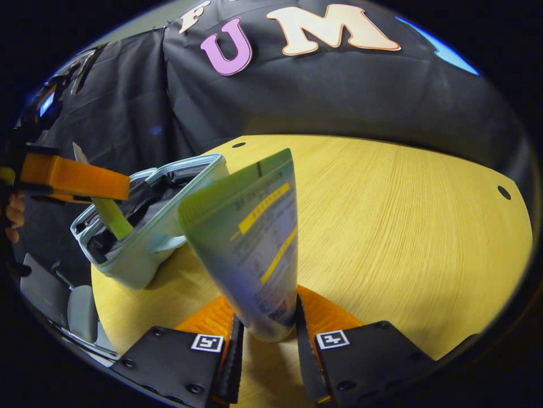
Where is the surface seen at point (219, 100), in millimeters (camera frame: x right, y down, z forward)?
(-216, -499, 634)

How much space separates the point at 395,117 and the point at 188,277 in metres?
0.599

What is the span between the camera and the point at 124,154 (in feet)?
2.186

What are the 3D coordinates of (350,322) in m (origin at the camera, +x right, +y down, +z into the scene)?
(0.047, 0.079, 0.078)

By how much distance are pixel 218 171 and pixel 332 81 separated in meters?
0.431

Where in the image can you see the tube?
(250,238)

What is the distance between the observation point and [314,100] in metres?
0.456

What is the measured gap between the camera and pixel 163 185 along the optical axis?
0.398 metres

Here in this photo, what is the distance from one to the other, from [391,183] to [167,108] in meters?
1.031

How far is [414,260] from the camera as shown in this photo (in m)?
0.141

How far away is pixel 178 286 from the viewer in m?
0.189

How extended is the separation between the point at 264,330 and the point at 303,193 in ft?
0.807

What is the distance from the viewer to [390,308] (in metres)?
0.110

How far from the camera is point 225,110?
660 mm

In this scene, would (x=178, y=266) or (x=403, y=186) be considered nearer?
(x=178, y=266)

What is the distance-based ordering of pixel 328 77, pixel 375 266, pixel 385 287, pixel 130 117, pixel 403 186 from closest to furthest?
pixel 385 287
pixel 375 266
pixel 403 186
pixel 328 77
pixel 130 117

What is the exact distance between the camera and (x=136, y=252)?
0.164 metres

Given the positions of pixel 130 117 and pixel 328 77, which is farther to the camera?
pixel 130 117
